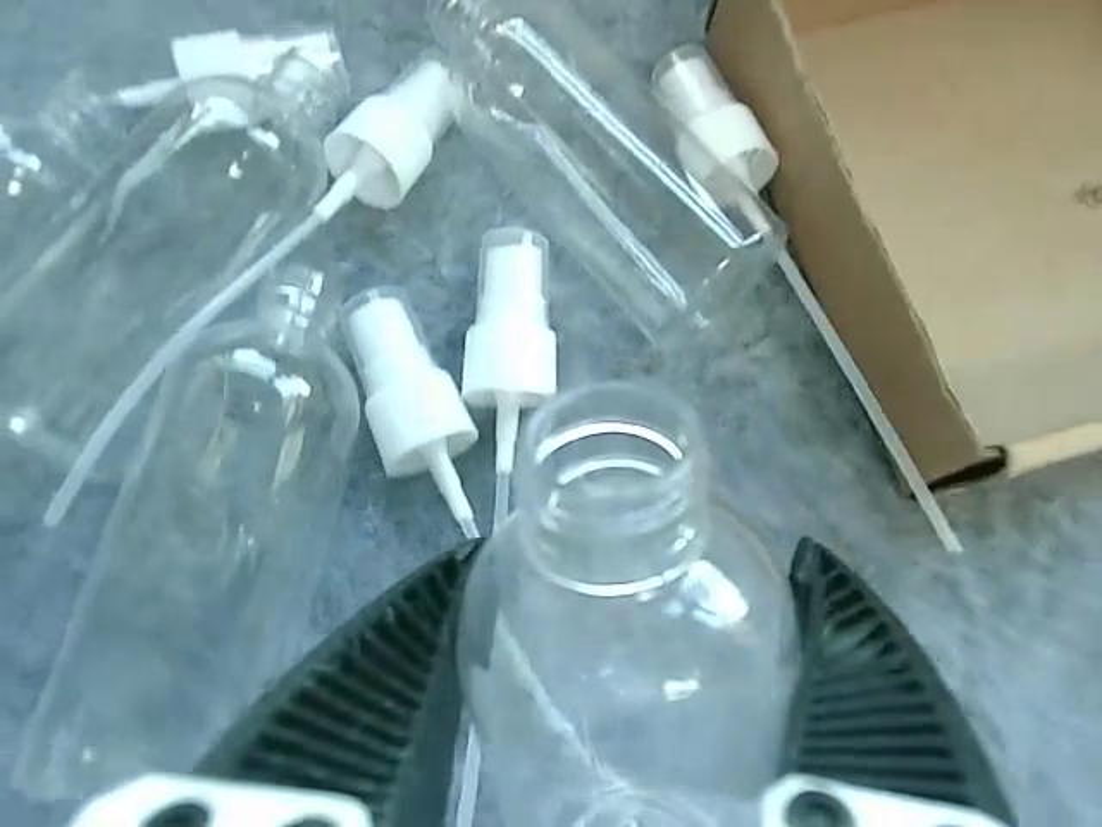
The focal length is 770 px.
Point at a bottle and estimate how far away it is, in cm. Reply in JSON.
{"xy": [209, 564], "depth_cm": 17.9}
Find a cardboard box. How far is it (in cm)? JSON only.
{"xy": [935, 124], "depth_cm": 23.2}
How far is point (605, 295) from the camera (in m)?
0.21
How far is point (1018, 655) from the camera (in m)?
0.18
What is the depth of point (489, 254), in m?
0.19
